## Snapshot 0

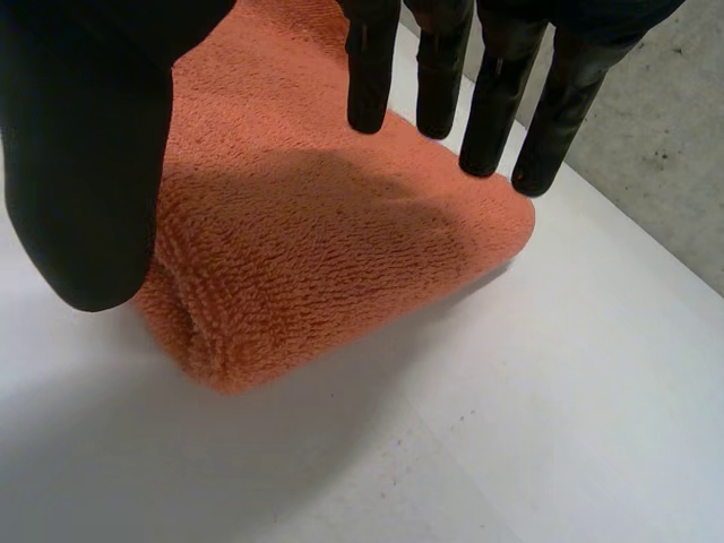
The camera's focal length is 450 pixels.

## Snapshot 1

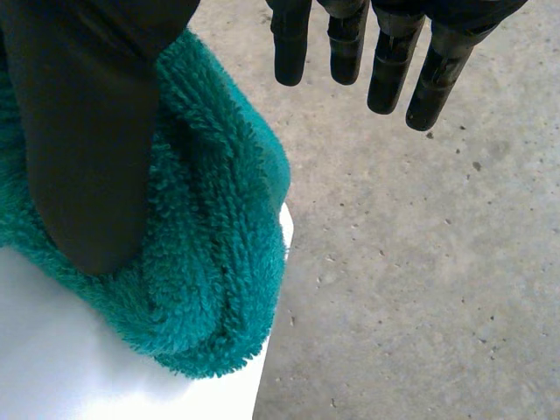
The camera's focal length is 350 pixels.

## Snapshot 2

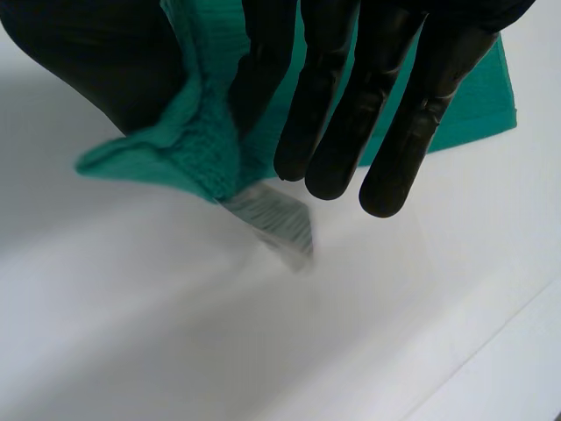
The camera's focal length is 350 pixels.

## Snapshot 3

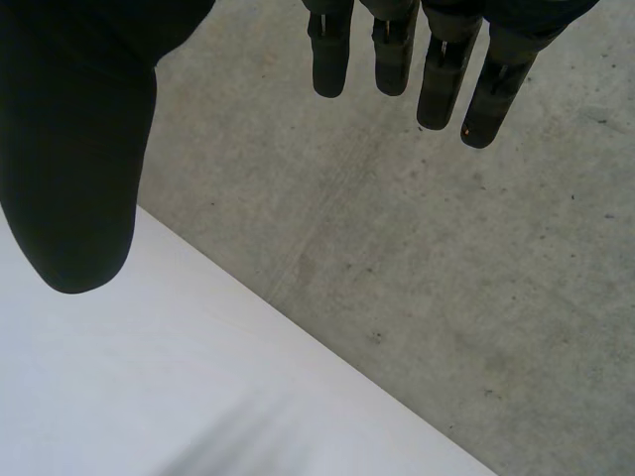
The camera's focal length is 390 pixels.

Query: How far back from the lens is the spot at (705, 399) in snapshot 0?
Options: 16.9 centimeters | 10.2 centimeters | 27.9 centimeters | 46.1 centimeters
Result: 27.9 centimeters
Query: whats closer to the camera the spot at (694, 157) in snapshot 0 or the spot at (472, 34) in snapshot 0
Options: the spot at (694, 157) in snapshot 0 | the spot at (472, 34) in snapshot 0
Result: the spot at (694, 157) in snapshot 0
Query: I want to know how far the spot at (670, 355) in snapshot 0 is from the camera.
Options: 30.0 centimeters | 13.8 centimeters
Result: 30.0 centimeters
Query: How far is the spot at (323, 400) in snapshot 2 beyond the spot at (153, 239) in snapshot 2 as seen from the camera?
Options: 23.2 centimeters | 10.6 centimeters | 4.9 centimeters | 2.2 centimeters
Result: 4.9 centimeters
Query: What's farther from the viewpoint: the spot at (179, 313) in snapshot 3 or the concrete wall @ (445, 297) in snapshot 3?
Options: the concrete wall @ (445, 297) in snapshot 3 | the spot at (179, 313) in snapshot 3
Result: the concrete wall @ (445, 297) in snapshot 3
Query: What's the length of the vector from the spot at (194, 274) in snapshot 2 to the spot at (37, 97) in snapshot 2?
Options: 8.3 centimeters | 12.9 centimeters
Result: 12.9 centimeters
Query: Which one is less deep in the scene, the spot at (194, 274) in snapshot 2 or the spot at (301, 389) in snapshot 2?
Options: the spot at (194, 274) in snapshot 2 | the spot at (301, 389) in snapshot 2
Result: the spot at (194, 274) in snapshot 2
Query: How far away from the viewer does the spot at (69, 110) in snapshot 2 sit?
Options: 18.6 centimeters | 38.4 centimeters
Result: 18.6 centimeters
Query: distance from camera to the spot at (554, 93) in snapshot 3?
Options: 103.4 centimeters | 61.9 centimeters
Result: 61.9 centimeters
